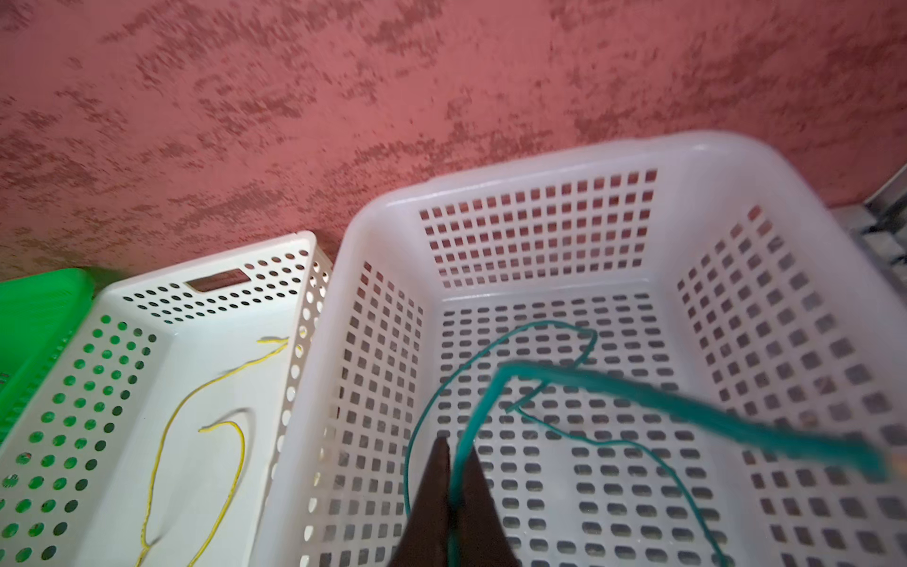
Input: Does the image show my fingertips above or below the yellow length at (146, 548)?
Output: The fingertips appear above the yellow length at (146, 548) in the image.
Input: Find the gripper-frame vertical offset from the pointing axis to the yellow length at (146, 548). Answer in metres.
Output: For the arm to point straight at the yellow length at (146, 548), its up/down shift in gripper coordinates is 0.206 m down.
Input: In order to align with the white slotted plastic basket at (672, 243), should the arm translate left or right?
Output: Easy: right.
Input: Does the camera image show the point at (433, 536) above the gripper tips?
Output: No.
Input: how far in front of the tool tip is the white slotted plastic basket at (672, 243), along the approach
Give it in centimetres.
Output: Roughly 15.2 cm.
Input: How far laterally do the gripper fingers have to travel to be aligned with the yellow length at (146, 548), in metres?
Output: 0.242 m left to line up with the yellow length at (146, 548).
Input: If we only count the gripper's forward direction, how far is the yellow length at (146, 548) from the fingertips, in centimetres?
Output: 7.2 cm in the pointing direction.
